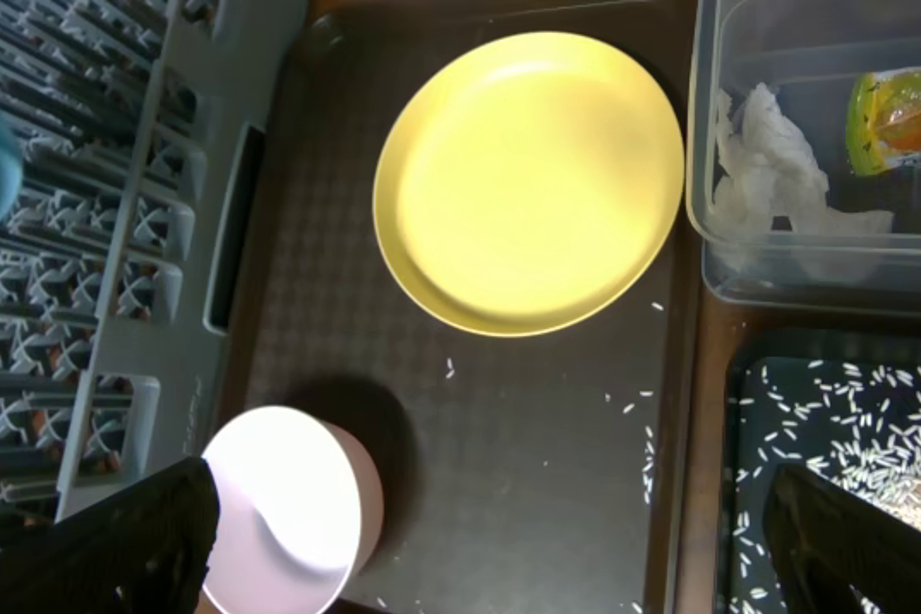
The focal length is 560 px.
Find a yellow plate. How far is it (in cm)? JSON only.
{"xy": [529, 180], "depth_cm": 33.8}
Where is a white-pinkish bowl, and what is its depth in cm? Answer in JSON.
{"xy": [292, 469], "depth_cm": 35.0}
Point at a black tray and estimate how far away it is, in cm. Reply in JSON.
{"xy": [781, 350], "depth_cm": 27.4}
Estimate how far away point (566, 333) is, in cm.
31.4
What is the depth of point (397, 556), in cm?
32.3
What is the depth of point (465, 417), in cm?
32.5
